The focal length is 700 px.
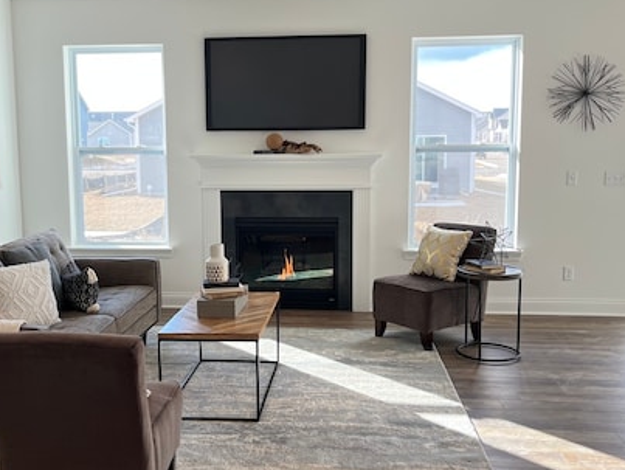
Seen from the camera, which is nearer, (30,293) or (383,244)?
(30,293)

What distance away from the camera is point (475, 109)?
607 cm

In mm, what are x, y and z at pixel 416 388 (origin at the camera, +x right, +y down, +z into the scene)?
(606, 903, 4211)

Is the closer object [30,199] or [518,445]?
[518,445]

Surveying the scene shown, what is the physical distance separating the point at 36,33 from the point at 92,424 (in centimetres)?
463

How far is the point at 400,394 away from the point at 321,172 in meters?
2.40

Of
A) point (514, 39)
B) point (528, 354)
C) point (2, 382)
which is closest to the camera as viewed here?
point (2, 382)

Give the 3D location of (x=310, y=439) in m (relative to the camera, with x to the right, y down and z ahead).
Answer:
(-0.01, 1.01, 3.49)

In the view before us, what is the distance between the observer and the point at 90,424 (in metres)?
2.42

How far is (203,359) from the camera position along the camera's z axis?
471cm

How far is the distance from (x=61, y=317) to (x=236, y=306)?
1.11 meters

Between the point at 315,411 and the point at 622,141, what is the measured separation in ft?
12.0

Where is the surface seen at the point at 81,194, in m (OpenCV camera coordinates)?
(-2.11, -0.37, 6.28)

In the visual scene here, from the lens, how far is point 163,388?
2944 mm

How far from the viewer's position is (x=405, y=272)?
20.0 ft

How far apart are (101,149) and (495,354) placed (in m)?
3.74

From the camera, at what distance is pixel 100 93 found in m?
6.16

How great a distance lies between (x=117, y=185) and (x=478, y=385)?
3631 mm

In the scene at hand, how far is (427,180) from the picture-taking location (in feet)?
20.2

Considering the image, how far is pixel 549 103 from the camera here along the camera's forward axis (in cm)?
589

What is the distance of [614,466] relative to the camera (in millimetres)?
3299

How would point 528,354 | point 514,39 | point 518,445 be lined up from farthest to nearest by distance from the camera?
1. point 514,39
2. point 528,354
3. point 518,445

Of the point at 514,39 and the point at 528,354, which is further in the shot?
the point at 514,39
